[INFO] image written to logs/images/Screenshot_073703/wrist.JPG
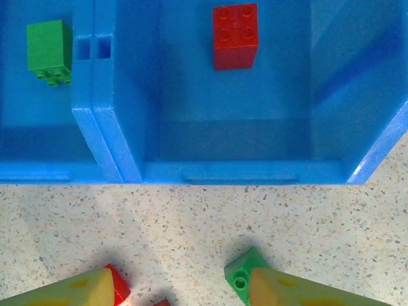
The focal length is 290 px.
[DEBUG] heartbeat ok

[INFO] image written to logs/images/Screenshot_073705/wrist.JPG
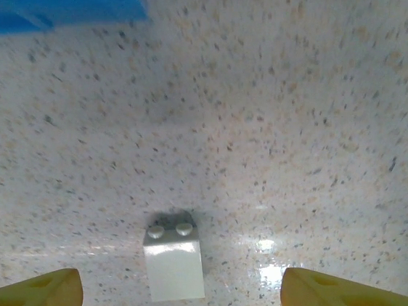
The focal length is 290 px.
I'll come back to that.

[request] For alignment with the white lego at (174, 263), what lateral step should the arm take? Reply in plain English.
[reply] Just about 0.3 centimetres to the left.
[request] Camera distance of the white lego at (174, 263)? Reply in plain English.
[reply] The camera is 15.8 centimetres from the white lego at (174, 263).
